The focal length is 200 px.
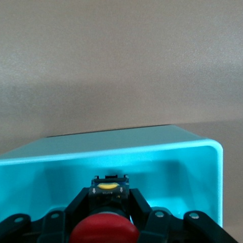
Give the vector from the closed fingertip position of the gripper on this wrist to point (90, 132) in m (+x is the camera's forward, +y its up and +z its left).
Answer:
(0.013, 0.054, 0.019)

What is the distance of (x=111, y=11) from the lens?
0.512ft

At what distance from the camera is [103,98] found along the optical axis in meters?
0.170

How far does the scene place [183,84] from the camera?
167 millimetres

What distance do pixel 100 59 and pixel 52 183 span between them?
0.122m

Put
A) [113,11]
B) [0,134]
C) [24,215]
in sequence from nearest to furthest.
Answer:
[24,215] < [113,11] < [0,134]

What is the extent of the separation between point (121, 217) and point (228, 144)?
12.4cm

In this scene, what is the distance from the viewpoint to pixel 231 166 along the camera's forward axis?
18.1cm

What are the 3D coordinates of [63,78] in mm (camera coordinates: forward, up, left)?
(167, 37, 49)

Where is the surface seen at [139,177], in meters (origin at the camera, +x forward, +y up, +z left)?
(0.184, -0.052, -0.017)

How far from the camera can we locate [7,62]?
166 mm

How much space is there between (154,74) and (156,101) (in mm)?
22

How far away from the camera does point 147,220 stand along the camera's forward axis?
0.349 feet

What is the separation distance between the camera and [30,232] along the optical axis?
104 millimetres

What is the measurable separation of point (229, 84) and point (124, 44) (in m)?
0.095

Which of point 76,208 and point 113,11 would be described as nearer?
point 76,208

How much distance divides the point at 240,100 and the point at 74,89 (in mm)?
144

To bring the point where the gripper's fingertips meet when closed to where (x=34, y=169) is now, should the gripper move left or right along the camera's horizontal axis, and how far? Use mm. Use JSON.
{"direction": "left", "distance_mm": 66}

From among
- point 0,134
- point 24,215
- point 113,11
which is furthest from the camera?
point 0,134

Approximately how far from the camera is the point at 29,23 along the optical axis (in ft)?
0.522

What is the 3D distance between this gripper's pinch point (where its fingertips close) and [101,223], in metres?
0.062

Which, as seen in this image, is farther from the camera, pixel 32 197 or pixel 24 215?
pixel 32 197

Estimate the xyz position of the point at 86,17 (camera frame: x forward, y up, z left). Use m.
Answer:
(0.157, 0.084, 0.028)

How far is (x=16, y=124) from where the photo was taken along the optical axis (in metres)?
0.176

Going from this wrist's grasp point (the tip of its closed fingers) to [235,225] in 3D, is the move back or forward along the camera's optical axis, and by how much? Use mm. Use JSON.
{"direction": "forward", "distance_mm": 31}

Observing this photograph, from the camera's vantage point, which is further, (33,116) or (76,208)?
(33,116)

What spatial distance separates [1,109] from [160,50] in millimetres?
147
